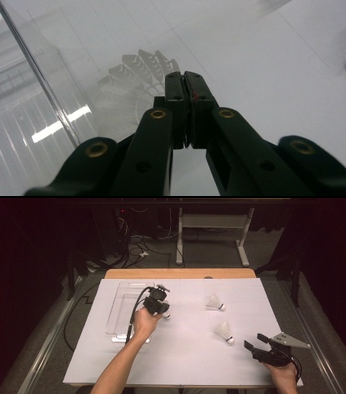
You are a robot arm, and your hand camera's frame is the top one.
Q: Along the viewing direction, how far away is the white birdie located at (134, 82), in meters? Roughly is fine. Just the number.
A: 0.18
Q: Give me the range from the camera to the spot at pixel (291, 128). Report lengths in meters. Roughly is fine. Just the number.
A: 0.18
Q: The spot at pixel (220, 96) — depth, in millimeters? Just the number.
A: 182
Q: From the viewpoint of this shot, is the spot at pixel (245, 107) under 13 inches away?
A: Yes
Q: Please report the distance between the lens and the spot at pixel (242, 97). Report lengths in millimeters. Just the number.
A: 183
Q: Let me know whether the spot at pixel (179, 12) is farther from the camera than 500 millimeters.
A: No
